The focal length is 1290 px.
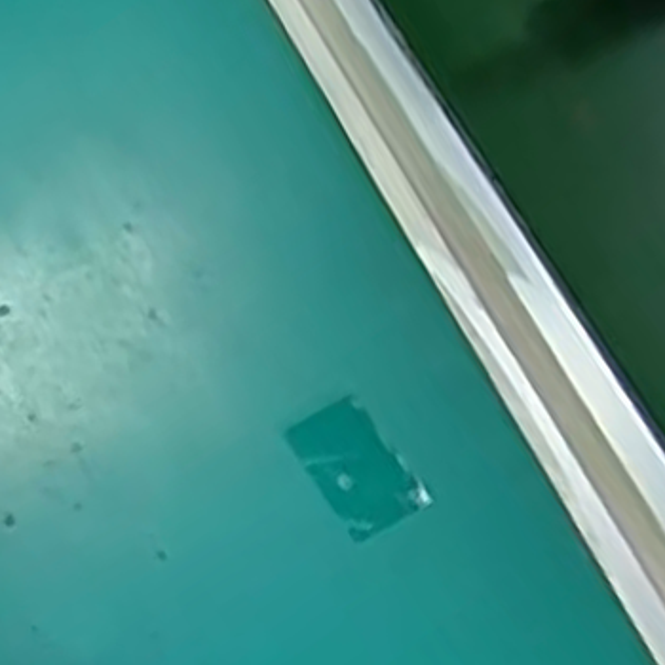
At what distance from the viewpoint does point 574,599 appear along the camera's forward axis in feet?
1.153

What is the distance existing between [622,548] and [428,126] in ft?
0.497

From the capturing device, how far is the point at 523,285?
39.6cm

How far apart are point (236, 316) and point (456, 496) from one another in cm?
8.4

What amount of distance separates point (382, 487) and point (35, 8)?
0.215 meters

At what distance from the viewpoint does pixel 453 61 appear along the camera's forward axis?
17.88 inches

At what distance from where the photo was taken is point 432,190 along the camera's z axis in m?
0.419

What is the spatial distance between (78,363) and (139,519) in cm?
5.1

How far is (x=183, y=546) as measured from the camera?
1.131ft

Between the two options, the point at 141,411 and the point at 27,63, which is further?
the point at 27,63

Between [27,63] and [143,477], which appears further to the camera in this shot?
[27,63]

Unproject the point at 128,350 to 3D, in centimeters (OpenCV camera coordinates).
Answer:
(-5.9, 0.5, 37.2)

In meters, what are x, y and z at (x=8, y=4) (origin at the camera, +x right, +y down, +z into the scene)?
(-0.114, -0.115, 0.446)

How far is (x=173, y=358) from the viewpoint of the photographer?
37.5 centimetres

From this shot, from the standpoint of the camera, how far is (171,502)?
35.0cm

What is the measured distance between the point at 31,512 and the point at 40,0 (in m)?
0.197

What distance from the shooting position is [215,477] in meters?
0.354

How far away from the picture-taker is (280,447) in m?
0.361

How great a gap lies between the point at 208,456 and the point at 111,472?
0.089ft

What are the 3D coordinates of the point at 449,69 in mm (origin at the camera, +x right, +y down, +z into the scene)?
(40, -91, 453)
